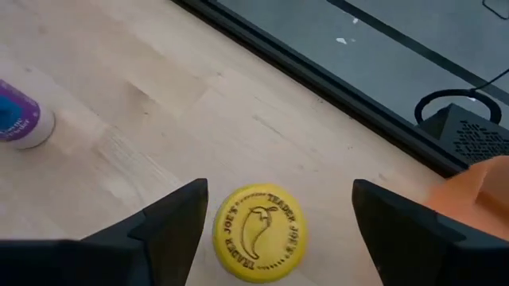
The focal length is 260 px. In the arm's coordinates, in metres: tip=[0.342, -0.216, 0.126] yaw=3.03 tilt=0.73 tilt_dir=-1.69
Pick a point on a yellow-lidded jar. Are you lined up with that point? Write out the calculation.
Yellow-lidded jar: pixel (258, 233)
Going straight down, the gripper lands at: (276, 199)
Gap right in the image ≈ -0.010 m
Gap up in the image ≈ -0.016 m
Image right, in the arm's axes = (cos(yaw), sin(yaw)) = (cos(3.03), sin(3.03)) = (-0.994, 0.111)
Image up, in the arm's axes = (-sin(yaw), cos(yaw)) = (-0.111, -0.994)
Move = gap right × image right + gap up × image up = -0.010 × (-0.994, 0.111) + (-0.016) × (-0.111, -0.994) = (0.012, 0.015) m
New position = tip + move = (0.342, -0.216) + (0.012, 0.015) = (0.354, -0.201) m
Distance to move = √(0.012² + 0.015²) = 0.019 m
Lined up (within 0.02 m)? 0.019 < 0.02, so yes
